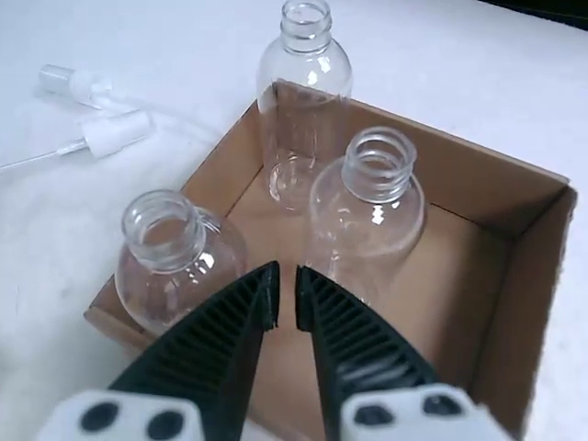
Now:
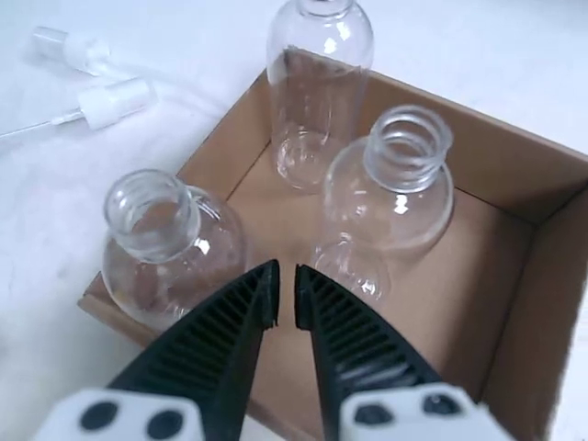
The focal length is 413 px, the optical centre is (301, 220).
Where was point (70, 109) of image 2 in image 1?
[74, 140]
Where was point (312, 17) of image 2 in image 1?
[296, 54]
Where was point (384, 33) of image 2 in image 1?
[367, 66]
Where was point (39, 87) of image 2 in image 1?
[45, 120]
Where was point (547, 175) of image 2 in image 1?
[517, 191]
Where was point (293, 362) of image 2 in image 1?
[286, 371]
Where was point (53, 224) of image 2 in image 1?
[58, 246]
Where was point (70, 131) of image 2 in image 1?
[74, 160]
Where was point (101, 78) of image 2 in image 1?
[103, 111]
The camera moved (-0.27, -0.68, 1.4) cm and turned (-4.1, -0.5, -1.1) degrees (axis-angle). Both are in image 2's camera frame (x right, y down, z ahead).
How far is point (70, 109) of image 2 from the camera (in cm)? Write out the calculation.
In image 1: (74, 140)
Lens distortion: small
With the camera's turn undone = (74, 140) rotated by (4.1, 0.5, 1.1) degrees = (77, 105)
Parallax in x = 77 - 70 = 7 px, too small to triangulate
Estimated depth ≈ 25.2 cm
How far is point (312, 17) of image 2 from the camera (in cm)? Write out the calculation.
In image 1: (296, 54)
Lens distortion: small
With the camera's turn undone = (296, 54) rotated by (4.1, 0.5, 1.1) degrees = (303, 19)
Parallax in x = 303 - 312 = -9 px, too small to triangulate
Estimated depth ≈ 14.7 cm
